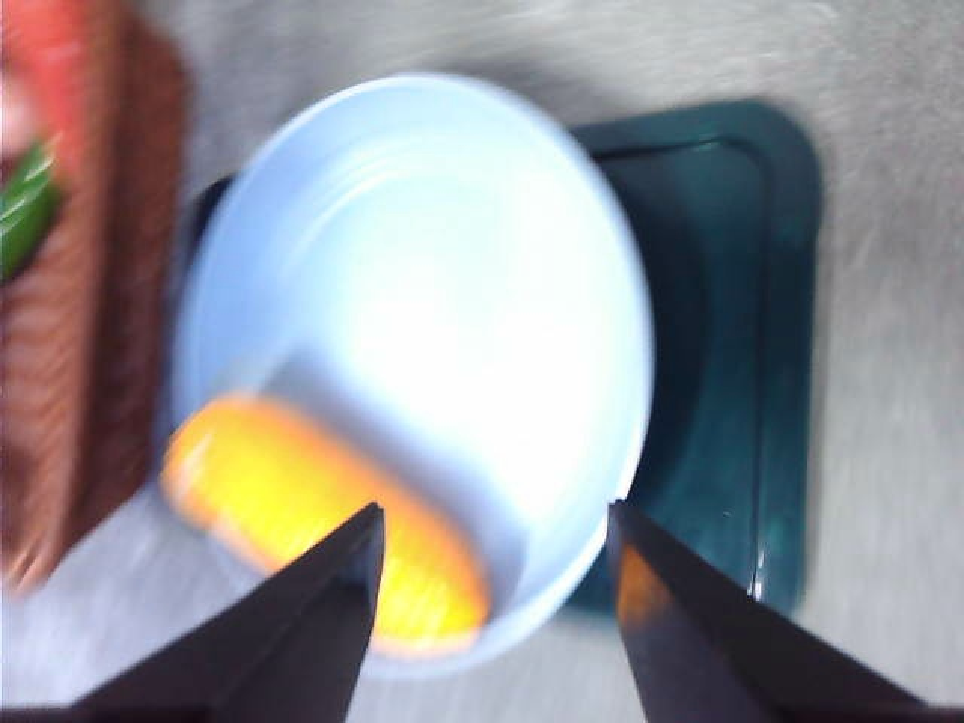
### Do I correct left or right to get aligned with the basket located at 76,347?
Left for the basket located at 76,347.

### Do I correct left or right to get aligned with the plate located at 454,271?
Left for the plate located at 454,271.

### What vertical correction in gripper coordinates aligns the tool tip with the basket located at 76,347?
Move 2.3 centimeters down.

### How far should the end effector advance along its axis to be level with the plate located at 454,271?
Around 13.5 centimeters forward.

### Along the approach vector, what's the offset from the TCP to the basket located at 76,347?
Close to 15.4 centimeters.

